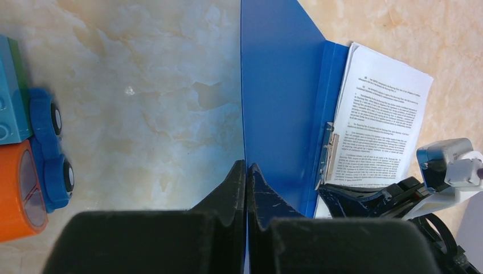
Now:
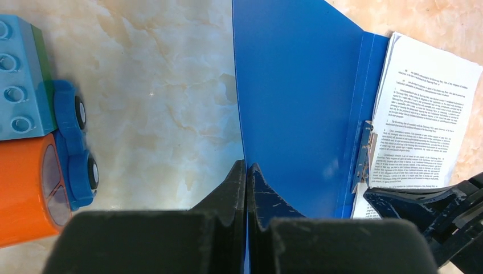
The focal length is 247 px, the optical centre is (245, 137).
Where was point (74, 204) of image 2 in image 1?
[49, 206]
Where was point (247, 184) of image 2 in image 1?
on the gripper
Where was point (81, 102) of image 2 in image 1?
[57, 109]
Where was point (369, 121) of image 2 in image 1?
[331, 123]
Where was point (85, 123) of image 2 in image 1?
[60, 128]
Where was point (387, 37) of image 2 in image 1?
[347, 47]
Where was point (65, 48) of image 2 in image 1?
[41, 57]
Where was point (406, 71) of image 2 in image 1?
[365, 78]
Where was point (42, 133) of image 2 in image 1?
[19, 139]
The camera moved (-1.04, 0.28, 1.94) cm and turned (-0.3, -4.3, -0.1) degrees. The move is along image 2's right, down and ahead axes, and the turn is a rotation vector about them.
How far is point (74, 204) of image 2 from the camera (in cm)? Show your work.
Same point in image 1: (49, 206)
Lens distortion: small
With the camera's turn undone = (49, 206) rotated by (0.3, 4.3, 0.1) degrees = (78, 201)
Shift in x = 78 - 74 = 4 px, too small to triangulate
Depth: about 17.6 cm
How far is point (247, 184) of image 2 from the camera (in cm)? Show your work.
Same point in image 1: it moves with the camera, so can't triangulate
Depth: about 10.9 cm
